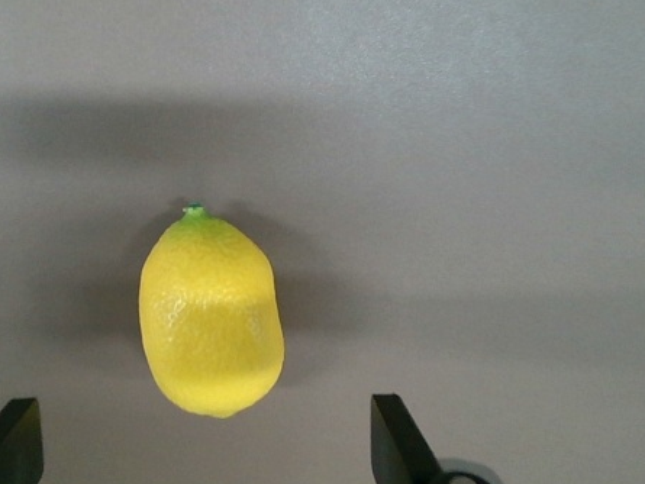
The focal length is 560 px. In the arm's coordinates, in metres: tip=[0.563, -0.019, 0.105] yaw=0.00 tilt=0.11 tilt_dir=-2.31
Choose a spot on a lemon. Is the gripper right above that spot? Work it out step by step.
Lemon: pixel (206, 302)
Where the gripper would land: (226, 321)
Offset right in the image: about -0.008 m
Offset up in the image: about 0.007 m
Image right, in the arm's axes = (cos(yaw), sin(yaw)) = (cos(0.00), sin(0.00)) = (1.000, 0.000)
Image up, in the arm's axes = (-sin(yaw), cos(yaw)) = (0.000, 1.000)
Move = offset right * image right + offset up * image up = -0.008 * (1.000, 0.000) + 0.007 * (0.000, 1.000) = (-0.008, 0.007) m
Goal = tip + move = (0.563, -0.019) + (-0.008, 0.007) = (0.555, -0.012) m
Distance to move = sqrt((-0.008)^2 + 0.007^2) = 0.011 m
Lined up (within 0.02 m)? 0.011 < 0.02, so yes
